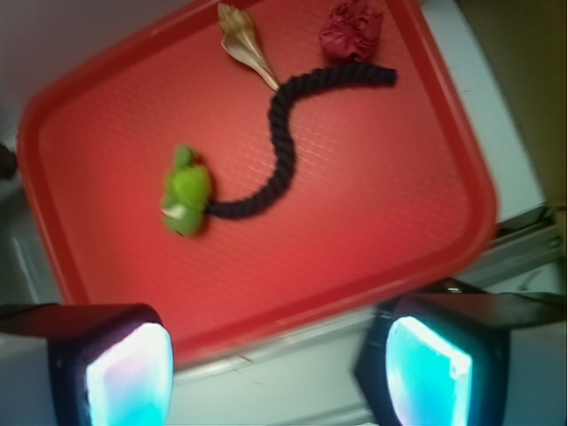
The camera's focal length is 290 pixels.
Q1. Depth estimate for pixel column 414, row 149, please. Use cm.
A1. 25

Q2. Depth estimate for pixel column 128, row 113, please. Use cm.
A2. 29

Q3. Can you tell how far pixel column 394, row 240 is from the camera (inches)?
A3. 10

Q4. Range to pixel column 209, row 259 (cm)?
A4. 28

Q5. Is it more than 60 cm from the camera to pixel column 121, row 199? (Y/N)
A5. N.

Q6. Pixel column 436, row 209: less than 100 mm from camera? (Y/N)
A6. N.

